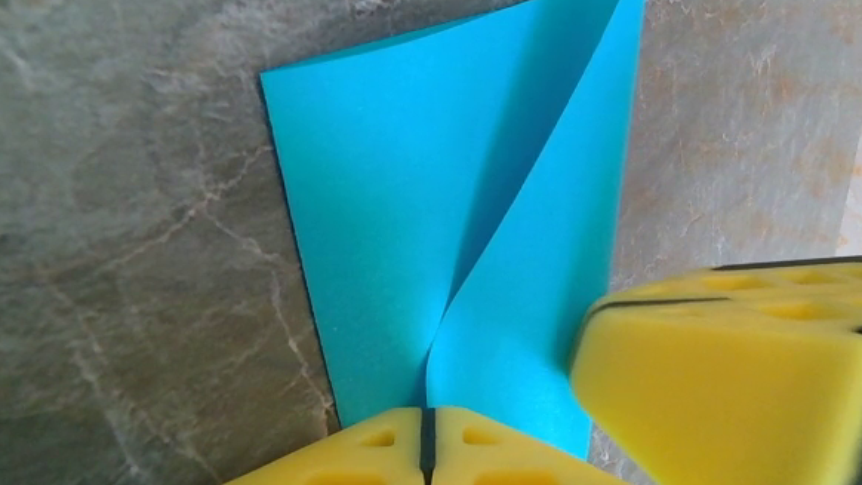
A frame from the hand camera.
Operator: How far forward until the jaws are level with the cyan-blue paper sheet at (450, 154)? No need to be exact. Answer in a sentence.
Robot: Moving straight along its axis, the tool tip reaches the level of the cyan-blue paper sheet at (450, 154) after 1 cm.
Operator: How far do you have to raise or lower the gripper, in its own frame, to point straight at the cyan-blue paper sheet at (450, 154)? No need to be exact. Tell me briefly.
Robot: Move the gripper 4 cm up.
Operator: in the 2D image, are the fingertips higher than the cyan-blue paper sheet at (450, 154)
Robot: No.
